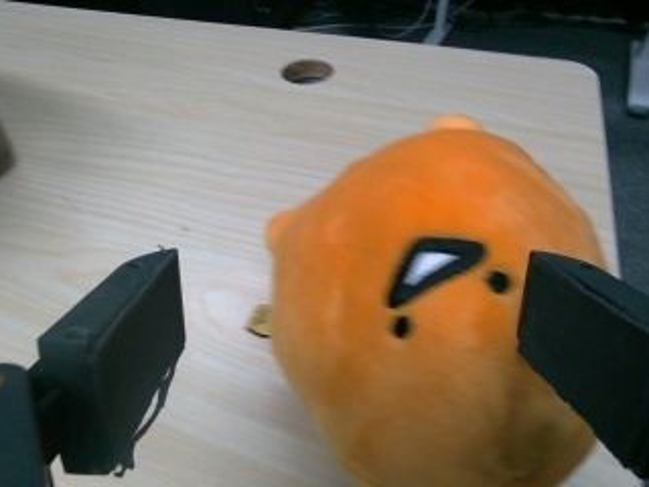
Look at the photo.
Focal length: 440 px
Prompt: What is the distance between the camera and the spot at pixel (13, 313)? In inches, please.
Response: Maybe 9.4 in.

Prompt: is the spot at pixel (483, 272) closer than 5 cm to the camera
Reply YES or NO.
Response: NO

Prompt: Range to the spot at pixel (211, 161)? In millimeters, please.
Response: 325 mm from the camera.

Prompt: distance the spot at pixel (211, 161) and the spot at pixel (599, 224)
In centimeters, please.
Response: approx 26.1 cm

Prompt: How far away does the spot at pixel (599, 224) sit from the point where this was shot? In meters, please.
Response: Approximately 0.271 m.

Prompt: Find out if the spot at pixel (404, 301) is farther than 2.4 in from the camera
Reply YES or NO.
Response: YES

